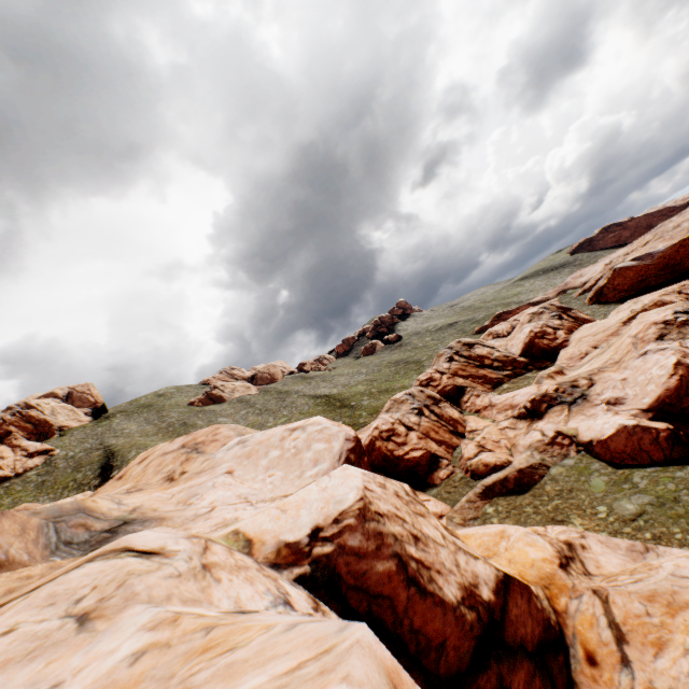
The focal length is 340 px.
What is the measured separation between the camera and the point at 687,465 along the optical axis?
931 inches

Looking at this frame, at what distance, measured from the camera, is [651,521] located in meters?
21.3

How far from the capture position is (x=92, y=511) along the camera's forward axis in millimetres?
14125

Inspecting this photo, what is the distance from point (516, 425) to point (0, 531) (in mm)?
39114

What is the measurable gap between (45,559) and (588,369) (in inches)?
1765

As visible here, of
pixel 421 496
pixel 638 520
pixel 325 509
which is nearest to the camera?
pixel 325 509

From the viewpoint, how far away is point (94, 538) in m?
12.5

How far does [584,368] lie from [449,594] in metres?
38.6

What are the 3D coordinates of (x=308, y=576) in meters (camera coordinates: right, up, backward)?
(-0.96, -6.20, -9.21)

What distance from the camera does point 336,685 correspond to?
2172 mm

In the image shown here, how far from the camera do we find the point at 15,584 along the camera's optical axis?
28.0ft

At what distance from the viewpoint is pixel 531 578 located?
14961 mm

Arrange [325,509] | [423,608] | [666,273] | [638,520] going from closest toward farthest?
[423,608] < [325,509] < [638,520] < [666,273]

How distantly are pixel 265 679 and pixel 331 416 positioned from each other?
202ft

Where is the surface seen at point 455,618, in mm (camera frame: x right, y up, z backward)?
(3151, -7748, -9742)

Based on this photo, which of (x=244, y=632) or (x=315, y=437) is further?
(x=315, y=437)

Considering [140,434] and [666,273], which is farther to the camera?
[140,434]

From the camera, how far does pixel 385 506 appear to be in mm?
11609

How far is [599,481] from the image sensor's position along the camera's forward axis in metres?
25.8

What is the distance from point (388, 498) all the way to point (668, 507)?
2141cm

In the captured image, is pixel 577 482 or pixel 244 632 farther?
pixel 577 482

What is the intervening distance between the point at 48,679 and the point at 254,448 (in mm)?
15524

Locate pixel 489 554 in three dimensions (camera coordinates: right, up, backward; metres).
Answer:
(6.99, -10.17, -16.64)
